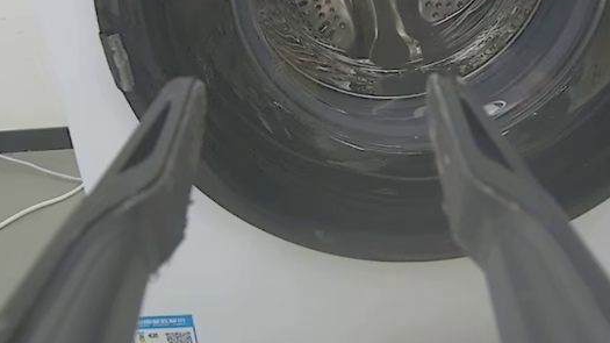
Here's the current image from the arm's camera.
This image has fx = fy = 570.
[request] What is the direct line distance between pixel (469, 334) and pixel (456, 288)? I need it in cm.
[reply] 7.1 cm
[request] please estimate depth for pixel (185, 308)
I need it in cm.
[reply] 62.3 cm
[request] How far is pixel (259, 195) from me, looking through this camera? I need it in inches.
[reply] 19.7 in
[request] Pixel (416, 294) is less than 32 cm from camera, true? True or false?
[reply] False
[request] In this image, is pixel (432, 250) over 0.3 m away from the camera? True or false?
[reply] True
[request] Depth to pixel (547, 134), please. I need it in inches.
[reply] 19.0 in
